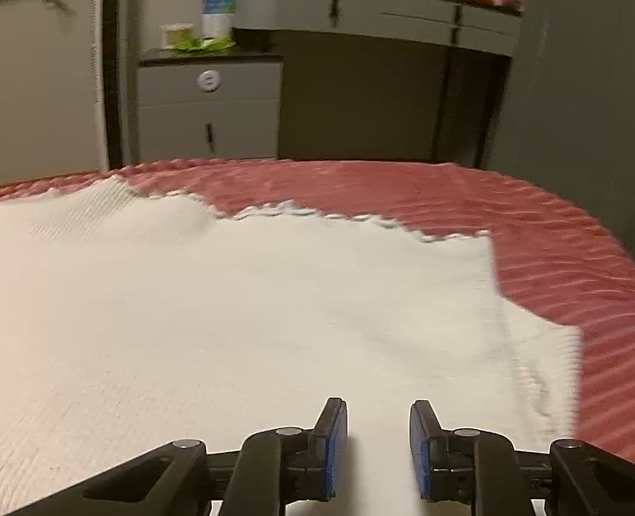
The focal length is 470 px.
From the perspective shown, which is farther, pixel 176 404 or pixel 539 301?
pixel 539 301

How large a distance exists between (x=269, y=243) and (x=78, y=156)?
1.532 meters

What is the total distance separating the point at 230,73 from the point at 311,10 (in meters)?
0.272

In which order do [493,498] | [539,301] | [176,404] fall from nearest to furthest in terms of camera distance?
[493,498], [176,404], [539,301]

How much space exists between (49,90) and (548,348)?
1.723 meters

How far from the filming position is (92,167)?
61.09 inches

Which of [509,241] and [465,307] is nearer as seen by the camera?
[465,307]

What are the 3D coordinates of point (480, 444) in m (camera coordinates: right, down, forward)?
(0.033, 0.038, 0.087)

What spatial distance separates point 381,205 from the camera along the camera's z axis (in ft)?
1.275

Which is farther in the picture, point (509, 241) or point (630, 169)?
point (630, 169)

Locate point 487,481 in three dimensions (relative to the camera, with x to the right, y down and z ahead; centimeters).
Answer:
(2.9, 3.8, 7.0)

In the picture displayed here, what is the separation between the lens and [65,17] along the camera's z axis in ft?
4.188

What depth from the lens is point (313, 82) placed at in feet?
5.085

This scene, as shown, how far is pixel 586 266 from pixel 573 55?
40.88 inches

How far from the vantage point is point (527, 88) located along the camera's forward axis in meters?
1.265

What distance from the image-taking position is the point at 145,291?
0.801ft

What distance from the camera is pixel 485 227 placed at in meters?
0.369

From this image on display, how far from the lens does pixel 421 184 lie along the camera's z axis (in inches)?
17.21

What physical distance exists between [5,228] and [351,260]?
26.0 centimetres

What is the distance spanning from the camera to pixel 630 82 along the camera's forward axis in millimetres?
887

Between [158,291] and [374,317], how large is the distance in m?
0.117

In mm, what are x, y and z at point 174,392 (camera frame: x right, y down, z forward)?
(-59, 53, 178)

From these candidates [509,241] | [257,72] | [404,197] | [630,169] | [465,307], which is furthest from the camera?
[257,72]
